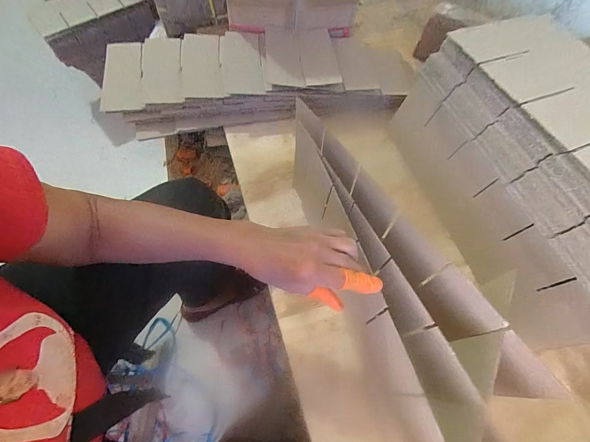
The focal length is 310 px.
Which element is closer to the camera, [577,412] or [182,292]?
[577,412]

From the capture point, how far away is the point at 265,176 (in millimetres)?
623

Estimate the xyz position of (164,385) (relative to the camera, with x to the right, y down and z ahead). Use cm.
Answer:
(-31.6, 39.8, 74.2)

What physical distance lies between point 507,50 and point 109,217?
0.57 metres

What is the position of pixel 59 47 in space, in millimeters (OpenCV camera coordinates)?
(-660, -488, 859)

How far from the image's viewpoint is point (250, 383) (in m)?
0.76

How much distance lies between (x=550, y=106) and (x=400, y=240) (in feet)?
0.84

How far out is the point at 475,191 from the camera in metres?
0.51

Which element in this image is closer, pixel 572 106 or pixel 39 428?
pixel 39 428

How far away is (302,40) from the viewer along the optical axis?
2.163ft

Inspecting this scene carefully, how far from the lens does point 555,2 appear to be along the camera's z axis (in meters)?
0.67

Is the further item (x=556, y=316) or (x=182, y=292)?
(x=182, y=292)

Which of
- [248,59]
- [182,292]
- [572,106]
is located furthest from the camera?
[182,292]

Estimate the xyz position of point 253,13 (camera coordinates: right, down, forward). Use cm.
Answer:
(-9.3, -46.3, 68.3)

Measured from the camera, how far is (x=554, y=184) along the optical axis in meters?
0.38

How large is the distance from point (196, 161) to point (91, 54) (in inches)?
18.96

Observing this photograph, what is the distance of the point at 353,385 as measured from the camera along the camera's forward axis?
459mm

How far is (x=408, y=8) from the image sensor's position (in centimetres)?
85.7

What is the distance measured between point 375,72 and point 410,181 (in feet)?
1.15

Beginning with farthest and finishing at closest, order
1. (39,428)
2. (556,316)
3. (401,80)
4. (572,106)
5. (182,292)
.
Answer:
(401,80) → (182,292) → (556,316) → (572,106) → (39,428)

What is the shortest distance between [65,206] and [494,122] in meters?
0.55

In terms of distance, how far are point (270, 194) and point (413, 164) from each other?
0.31 m

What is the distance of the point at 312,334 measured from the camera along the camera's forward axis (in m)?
0.49
